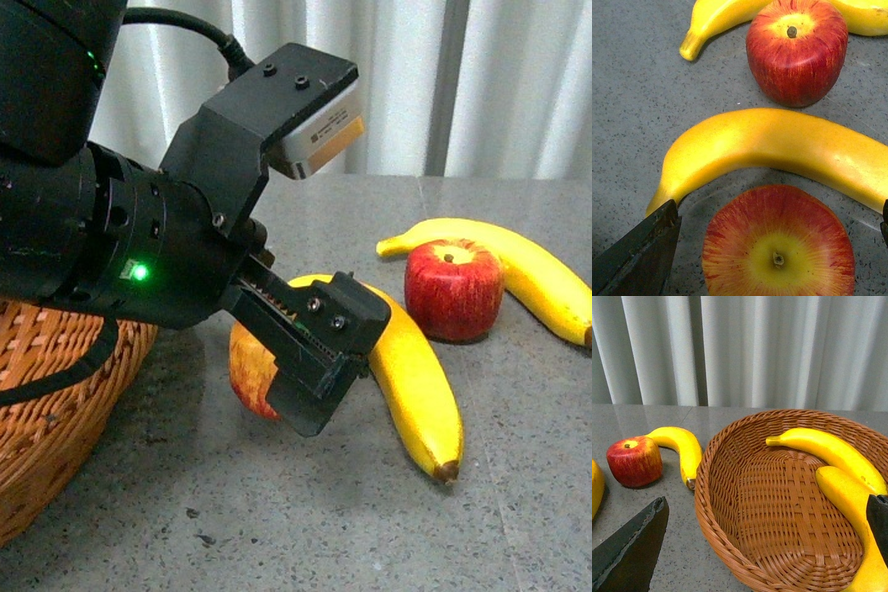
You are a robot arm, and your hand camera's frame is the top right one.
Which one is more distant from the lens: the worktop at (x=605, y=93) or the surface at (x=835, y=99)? The worktop at (x=605, y=93)
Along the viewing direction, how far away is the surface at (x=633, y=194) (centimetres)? About 18.5 centimetres
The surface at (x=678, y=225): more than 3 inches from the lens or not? Yes
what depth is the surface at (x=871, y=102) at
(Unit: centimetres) About 18.6 centimetres
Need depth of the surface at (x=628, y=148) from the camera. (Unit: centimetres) About 20.3 centimetres
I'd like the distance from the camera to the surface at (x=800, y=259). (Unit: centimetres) About 9.4 centimetres
